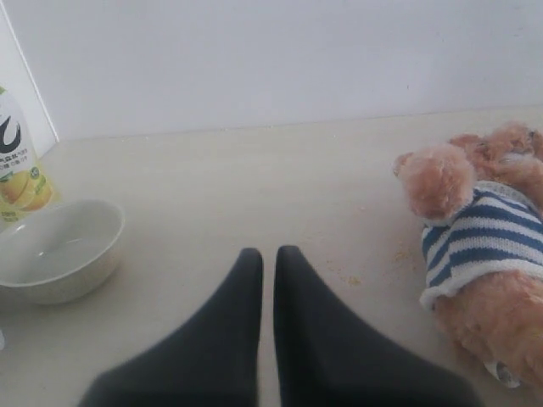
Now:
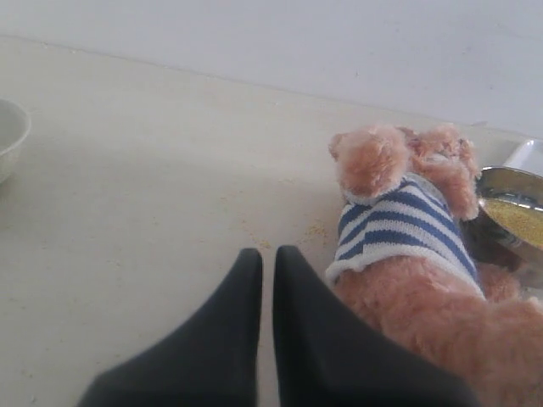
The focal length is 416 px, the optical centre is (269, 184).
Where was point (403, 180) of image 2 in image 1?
[476, 193]
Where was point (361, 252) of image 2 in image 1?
[449, 275]
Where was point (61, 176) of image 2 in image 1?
[159, 255]
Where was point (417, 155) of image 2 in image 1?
[487, 160]
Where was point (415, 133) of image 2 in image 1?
[480, 137]
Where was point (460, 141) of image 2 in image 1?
[530, 134]
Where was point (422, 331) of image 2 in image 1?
[531, 350]
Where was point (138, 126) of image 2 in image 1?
[213, 191]
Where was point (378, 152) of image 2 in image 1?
[440, 175]
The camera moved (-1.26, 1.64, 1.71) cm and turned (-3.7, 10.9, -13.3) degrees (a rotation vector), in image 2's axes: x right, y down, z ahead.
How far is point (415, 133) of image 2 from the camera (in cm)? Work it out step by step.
Same point in image 1: (480, 137)
Lens distortion: small
Corrected for the turn = (480, 137) rotated by (3.7, -10.9, 13.3) degrees = (397, 152)
Parallax in y = 152 − 133 = 19 px
Pixels from centre = 152 − 184 = -32 px
Depth = (focal length × move down − pixels from centre × move ahead) / parallax = (416 × 1.64 − (-32) × 1.71) / 19 = (682.24 − (-54.72)) / 19 = 736.96 / 19 = 38.8 cm
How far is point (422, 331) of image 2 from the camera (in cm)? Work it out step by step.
Same point in image 1: (531, 350)
Lens distortion: small
Corrected for the turn = (531, 350) rotated by (3.7, -10.9, 13.3) degrees = (391, 348)
Parallax in x = 391 − 422 = -31 px
Pixels from centre = 391 − 269 = 122 px
Depth = (focal length × move right − pixels from centre × move ahead) / parallax = (416 × (-1.26) − 122 × 1.71) / (-31) = (-524.16 − 208.62) / (-31) = -732.78 / (-31) = 23.6 cm
